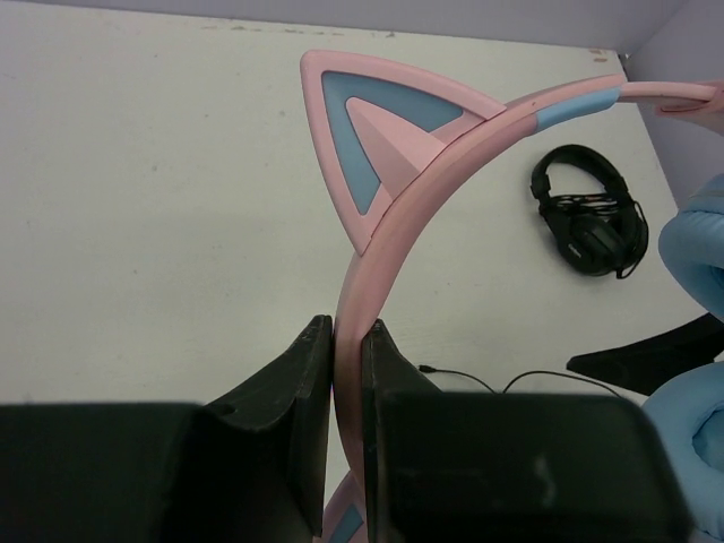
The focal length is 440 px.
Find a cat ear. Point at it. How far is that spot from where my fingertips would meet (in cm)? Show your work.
Where the fingertips would meet: at (347, 326), depth ≈ 14.9 cm
Cat ear: at (382, 118), depth ≈ 11.7 cm
Ahead = object depth - fingertip depth = 11.7 - 14.9 = -3.2 cm
Right of the fingertips ≈ 1.1 cm
Down from the fingertips ≈ -5.9 cm
Straight-line distance = √(ahead² + right² + down²) = √((-3.2)² + 1.1² + (-5.9)²) = 6.8 cm
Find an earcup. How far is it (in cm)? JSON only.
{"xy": [692, 238], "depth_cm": 15.5}
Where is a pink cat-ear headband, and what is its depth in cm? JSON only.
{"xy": [401, 132], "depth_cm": 11.7}
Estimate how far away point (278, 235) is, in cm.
54.1
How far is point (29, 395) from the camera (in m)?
0.425
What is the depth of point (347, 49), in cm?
66.2
